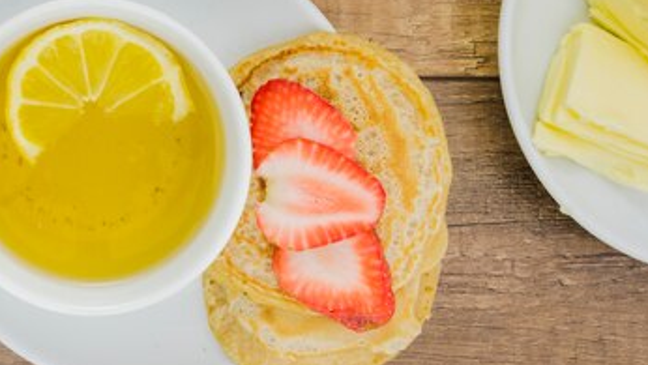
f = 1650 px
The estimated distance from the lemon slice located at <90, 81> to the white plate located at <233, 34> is 6 centimeters.
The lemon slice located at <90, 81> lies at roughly 51 centimeters from the camera.
